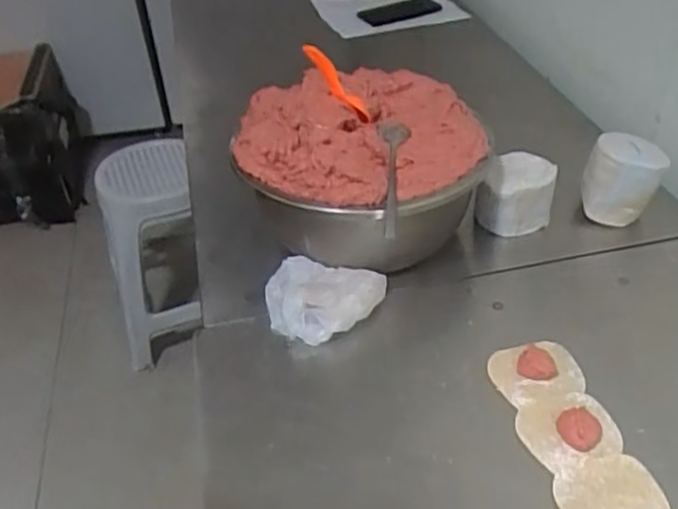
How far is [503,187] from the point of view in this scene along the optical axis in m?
0.774

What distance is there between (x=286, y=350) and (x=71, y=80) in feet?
6.922

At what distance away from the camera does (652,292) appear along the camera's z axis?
2.318ft

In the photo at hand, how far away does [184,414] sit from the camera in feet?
5.170

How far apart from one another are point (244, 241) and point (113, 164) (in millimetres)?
876

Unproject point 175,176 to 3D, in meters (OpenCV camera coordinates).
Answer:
(-0.376, -0.181, 1.581)

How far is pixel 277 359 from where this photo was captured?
2.256 feet

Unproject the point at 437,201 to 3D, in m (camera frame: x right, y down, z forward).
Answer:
(0.098, -0.053, 0.671)

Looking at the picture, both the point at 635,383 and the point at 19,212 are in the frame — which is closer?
the point at 635,383

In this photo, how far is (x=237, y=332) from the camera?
72.2cm

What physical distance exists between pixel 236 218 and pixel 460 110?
0.369m

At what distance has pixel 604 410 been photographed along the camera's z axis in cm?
60.3

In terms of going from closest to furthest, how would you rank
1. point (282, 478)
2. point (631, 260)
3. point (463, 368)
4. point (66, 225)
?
point (282, 478)
point (463, 368)
point (631, 260)
point (66, 225)

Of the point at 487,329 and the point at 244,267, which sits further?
the point at 244,267

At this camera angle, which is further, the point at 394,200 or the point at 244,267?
the point at 244,267

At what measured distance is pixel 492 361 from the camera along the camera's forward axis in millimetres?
651

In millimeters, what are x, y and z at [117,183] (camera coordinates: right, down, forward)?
(-501, -161, 1553)

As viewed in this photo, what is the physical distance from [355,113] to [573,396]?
0.370 metres

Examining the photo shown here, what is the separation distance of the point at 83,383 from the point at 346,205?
136.4cm

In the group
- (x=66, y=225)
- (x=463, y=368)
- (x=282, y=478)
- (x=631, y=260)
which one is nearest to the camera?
(x=282, y=478)

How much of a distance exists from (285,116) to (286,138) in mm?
34

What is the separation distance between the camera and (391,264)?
731 mm

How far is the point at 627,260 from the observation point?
751 mm
